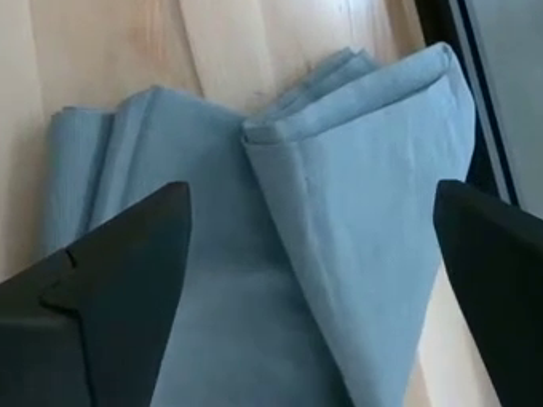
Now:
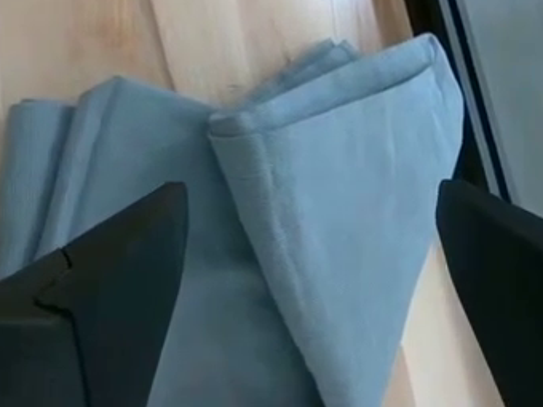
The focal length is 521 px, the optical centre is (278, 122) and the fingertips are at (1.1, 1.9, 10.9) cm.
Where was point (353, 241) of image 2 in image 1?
[379, 245]
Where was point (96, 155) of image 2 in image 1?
[136, 162]
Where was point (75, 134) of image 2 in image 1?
[116, 142]
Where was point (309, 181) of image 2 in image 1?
[338, 188]
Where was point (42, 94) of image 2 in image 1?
[81, 102]
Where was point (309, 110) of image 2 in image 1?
[337, 119]
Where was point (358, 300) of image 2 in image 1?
[383, 302]
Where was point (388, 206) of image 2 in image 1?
[409, 212]
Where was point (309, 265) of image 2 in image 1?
[339, 268]
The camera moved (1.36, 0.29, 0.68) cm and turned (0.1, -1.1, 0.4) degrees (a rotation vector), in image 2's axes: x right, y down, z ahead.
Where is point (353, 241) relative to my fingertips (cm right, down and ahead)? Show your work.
Same point in image 1: (379, 245)
Lens distortion: small
Corrected for the turn = (379, 245) rotated by (-0.1, 1.1, -0.4) degrees = (390, 246)
Shift in x = 390 − 353 = 37 px
Pixels from centre = 390 − 278 = 112 px
Depth = (focal length × move right − pixels from centre × move ahead) / shift = (521 × 1.36 − 112 × 0.68) / 37 = (708.56 − 76.16) / 37 = 632.4 / 37 = 17.1 cm
Right of the camera = (x − centre x) × depth / focal length = (353 − 278) × 17.1 / 521 = 2.5 cm
Down from the camera = (y − centre y) × depth / focal length = (241 − 122) × 17.1 / 521 = 3.9 cm
Offset = (right, down, depth) − fingertips = (2.5, 3.9, 17.1) − (1.1, 1.9, 10.9) = (1.4, 2.0, 6.2) cm
If I closed now, would that point be between the fingertips? no
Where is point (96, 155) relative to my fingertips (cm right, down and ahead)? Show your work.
Same point in image 1: (136, 162)
Lens distortion: small
Corrected for the turn = (136, 162) rotated by (-0.1, 1.1, -0.4) degrees = (147, 164)
Shift in x = 147 − 96 = 51 px
Pixels from centre = 147 − 278 = -131 px
Depth = (focal length × move right − pixels from centre × move ahead) / shift = (521 × 1.36 − (-131) × 0.68) / 51 = (708.56 − (-89.08)) / 51 = 797.64 / 51 = 15.6 cm
Right of the camera = (x − centre x) × depth / focal length = (96 − 278) × 15.6 / 521 = -5.4 cm
Down from the camera = (y − centre y) × depth / focal length = (155 − 122) × 15.6 / 521 = 1.0 cm
Offset = (right, down, depth) − fingertips = (-5.4, 1.0, 15.6) − (1.1, 1.9, 10.9) = (-6.5, -0.9, 4.7) cm
If I closed now, would that point be between the fingertips? no
